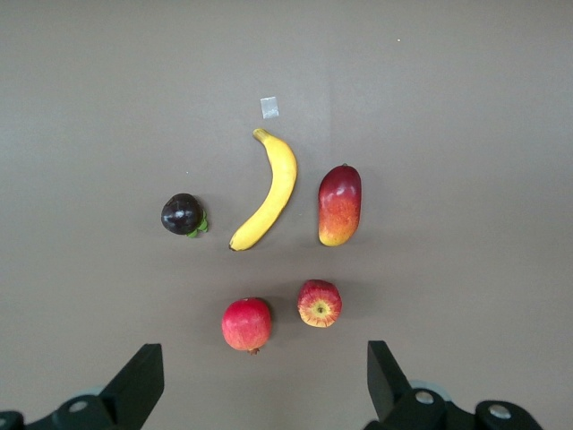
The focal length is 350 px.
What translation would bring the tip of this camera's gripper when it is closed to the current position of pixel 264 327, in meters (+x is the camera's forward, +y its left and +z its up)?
(0.364, 0.027, -0.103)

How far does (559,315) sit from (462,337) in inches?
6.29

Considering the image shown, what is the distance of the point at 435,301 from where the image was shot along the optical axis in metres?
0.567

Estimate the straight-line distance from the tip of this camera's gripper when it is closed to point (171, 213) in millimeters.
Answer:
379

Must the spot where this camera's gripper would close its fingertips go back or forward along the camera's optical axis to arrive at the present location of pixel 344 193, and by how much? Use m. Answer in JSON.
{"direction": "forward", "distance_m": 0.326}

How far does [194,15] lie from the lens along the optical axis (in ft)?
1.675

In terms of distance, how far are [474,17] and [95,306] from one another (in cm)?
74.9

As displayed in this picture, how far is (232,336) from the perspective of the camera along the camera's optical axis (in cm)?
51.8

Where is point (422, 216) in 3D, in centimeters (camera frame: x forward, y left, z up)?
(54.8, -21.0, 0.4)

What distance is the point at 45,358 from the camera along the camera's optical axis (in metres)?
0.598

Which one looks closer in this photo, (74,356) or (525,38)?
(525,38)

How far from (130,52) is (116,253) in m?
0.316

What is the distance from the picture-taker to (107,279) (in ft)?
1.884

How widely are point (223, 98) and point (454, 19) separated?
36.0 cm

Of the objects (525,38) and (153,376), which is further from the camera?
(525,38)

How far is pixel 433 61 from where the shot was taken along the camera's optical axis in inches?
20.20

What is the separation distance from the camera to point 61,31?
51.7 cm

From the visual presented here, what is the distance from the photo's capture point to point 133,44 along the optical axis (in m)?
0.518

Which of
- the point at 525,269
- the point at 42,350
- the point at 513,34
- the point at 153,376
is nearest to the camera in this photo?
the point at 153,376

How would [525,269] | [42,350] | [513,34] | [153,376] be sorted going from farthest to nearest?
[42,350]
[525,269]
[513,34]
[153,376]

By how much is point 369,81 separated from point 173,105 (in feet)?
0.985

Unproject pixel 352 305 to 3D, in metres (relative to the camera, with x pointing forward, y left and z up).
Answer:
(0.572, -0.104, -0.143)

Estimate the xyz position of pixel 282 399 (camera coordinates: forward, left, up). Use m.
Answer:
(0.600, 0.012, -0.313)

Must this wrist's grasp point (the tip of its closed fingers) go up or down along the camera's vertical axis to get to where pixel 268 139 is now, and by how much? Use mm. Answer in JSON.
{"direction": "up", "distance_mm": 180}

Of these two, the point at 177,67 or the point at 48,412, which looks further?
the point at 48,412

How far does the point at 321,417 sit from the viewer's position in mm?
604

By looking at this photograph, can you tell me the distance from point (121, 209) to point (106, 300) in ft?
0.522
